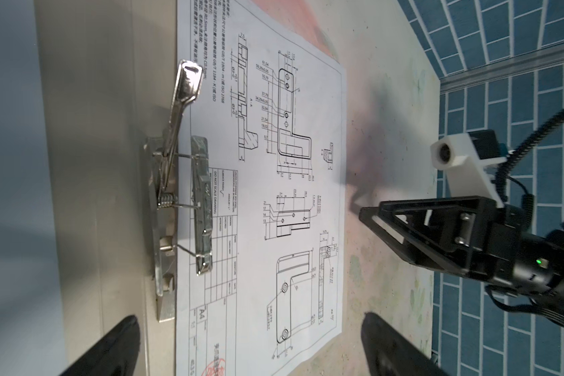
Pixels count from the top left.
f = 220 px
Would a leftward sideways sweep of the gripper, in the camera's view, be the direction that could clip the metal clip located at (160, 148)? yes
Mirror this picture across its horizontal midline: is the metal clip located at (160, 148) now right or left of centre? left
